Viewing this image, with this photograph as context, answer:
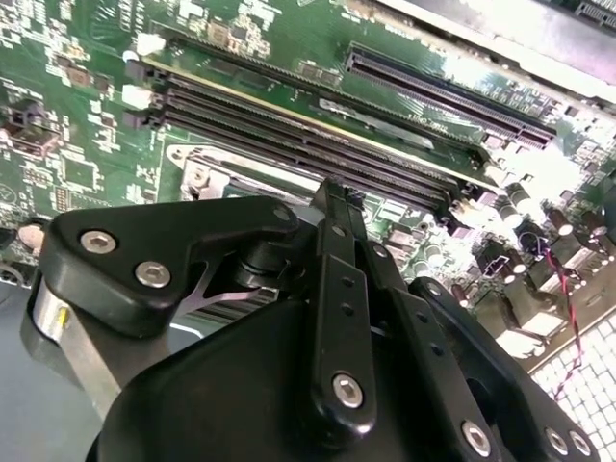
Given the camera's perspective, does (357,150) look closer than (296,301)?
No

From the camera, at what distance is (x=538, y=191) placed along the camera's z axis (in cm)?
17.8

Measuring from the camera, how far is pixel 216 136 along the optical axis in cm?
16.7

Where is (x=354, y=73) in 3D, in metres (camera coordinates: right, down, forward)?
(0.018, -0.058, 0.141)

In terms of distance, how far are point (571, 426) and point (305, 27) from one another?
0.475 feet

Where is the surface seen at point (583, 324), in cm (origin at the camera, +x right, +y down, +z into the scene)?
(13.5, 4.7, 18.3)

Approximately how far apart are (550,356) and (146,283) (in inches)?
8.24

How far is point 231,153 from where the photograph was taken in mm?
174

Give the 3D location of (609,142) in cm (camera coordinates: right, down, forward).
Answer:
(13.0, -3.7, 16.2)

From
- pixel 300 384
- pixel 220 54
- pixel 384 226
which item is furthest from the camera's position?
pixel 384 226

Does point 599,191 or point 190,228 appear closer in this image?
point 190,228

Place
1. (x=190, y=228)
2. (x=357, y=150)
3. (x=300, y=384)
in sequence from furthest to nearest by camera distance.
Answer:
(x=357, y=150), (x=190, y=228), (x=300, y=384)

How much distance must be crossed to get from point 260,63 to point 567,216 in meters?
0.161

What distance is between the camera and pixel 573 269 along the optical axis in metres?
0.186

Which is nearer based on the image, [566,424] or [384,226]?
[566,424]

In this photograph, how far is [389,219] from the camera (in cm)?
19.3

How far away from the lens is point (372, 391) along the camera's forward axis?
6.4cm

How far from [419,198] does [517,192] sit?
0.152 feet

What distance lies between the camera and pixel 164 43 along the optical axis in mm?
133

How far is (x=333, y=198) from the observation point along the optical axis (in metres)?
0.145

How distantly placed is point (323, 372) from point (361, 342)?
0.045ft

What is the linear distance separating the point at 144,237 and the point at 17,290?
0.683 ft

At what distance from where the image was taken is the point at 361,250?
0.121 m
